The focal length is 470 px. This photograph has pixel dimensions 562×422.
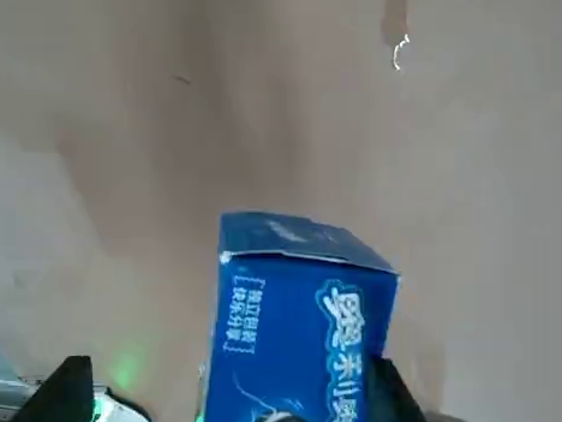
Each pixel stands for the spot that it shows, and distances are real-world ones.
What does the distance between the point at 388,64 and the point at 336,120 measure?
71 millimetres

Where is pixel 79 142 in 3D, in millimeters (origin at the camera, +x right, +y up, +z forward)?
(-229, 78, 519)

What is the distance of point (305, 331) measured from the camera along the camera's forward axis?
0.476 ft

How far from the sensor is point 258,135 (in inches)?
18.80

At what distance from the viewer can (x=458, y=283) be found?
0.56m

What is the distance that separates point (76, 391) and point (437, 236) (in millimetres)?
456

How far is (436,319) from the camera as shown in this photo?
1.959 feet

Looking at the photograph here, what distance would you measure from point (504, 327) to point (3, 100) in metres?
0.65

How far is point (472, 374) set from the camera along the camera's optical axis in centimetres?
65.0

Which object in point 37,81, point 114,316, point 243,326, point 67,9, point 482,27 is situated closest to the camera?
point 243,326

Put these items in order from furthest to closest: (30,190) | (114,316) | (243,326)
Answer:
(114,316) → (30,190) → (243,326)

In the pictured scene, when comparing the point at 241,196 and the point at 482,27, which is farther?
the point at 241,196

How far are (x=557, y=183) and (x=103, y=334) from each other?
66.4 cm

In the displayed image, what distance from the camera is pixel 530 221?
0.49 m

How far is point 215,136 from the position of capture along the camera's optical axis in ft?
1.60

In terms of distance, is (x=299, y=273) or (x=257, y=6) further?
(x=257, y=6)

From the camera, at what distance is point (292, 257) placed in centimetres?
14.4

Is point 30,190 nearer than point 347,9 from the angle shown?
No

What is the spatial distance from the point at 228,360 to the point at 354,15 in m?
0.34

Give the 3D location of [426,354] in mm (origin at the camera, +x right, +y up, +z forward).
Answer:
(197, -194, 640)

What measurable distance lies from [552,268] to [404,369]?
25.2 cm

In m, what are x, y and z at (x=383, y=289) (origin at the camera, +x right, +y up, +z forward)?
(0.032, -0.024, 0.147)

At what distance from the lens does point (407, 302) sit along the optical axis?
0.59 meters
